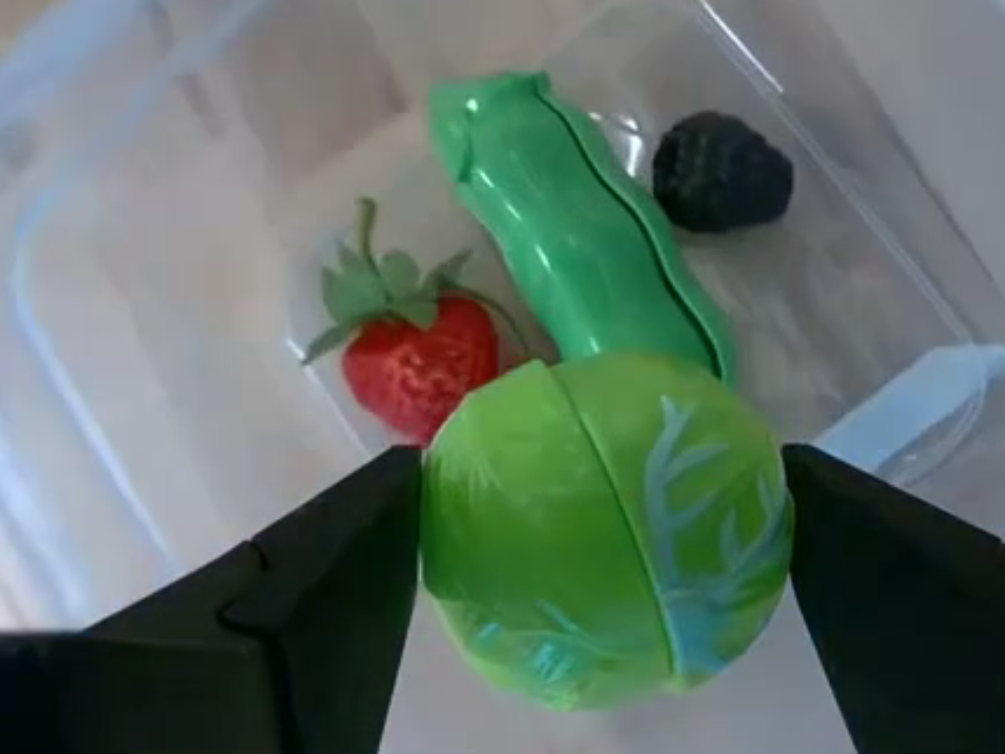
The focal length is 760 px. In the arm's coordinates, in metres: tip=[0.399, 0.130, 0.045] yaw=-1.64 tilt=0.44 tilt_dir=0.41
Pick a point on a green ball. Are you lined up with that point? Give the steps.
Green ball: pixel (607, 528)
Going straight down, the gripper lands at: (617, 485)
Gap right in the image ≈ 0.001 m
Gap up in the image ≈ -0.003 m
Image right, in the arm's axes = (cos(yaw), sin(yaw)) = (cos(-1.64), sin(-1.64)) = (-0.069, -0.998)
Image up, in the arm's axes = (-sin(yaw), cos(yaw)) = (0.998, -0.069)
Move = gap right × image right + gap up × image up = 0.001 × (-0.069, -0.998) + (-0.003) × (0.998, -0.069) = (-0.003, -0.001) m
Goal = tip + move = (0.399, 0.130) + (-0.003, -0.001) = (0.396, 0.129) m
Distance to move = √((-0.003)² + (-0.001)²) = 0.003 m
Lined up (within 0.02 m)? 0.003 < 0.02, so yes
